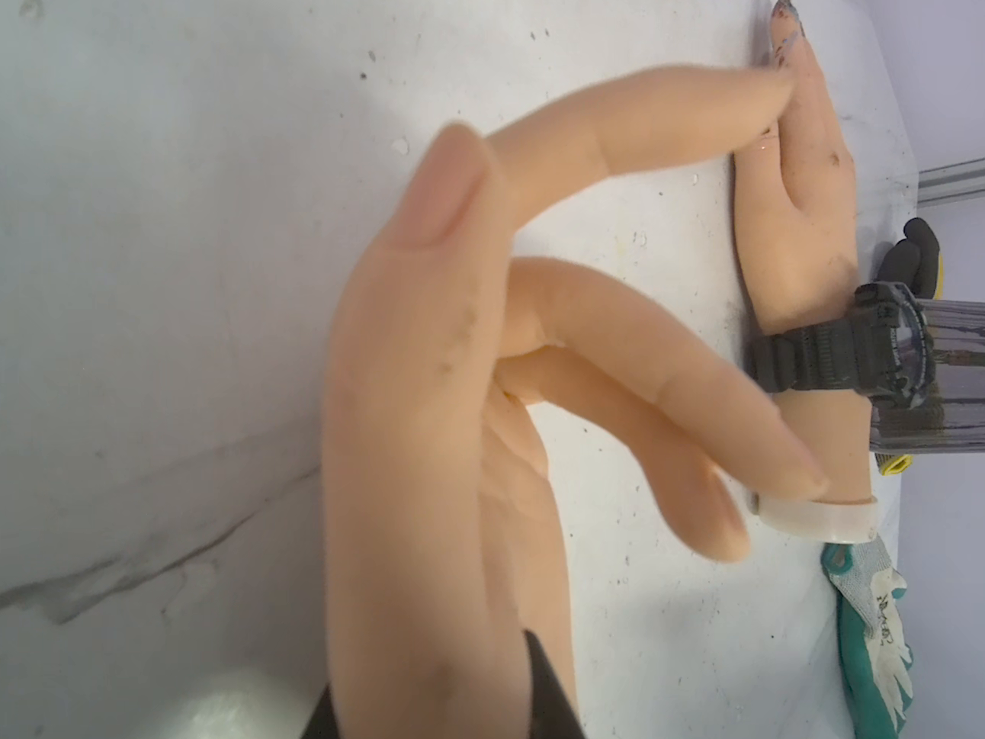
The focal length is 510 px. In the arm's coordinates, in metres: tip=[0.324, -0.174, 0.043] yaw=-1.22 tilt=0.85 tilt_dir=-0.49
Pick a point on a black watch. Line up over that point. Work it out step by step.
Black watch: at (867, 352)
Spot straight below the gripper: (365, 612)
Gap right in the picture ≈ 0.215 m
Gap up in the picture ≈ 0.063 m
Picture right, in the arm's axes = (cos(yaw), sin(yaw)) = (cos(-1.22), sin(-1.22)) = (0.344, -0.939)
Picture up, in the arm's axes = (-sin(yaw), cos(yaw)) = (0.939, 0.344)
Move = gap right × picture right + gap up × picture up = 0.215 × (0.344, -0.939) + 0.063 × (0.939, 0.344) = (0.133, -0.180) m
Target = tip + move = (0.324, -0.174) + (0.133, -0.180) = (0.457, -0.354) m
Length of the move = √(0.133² + (-0.180)²) = 0.224 m
Lined up already (within 0.02 m)? 0.224 ≥ 0.02, so no
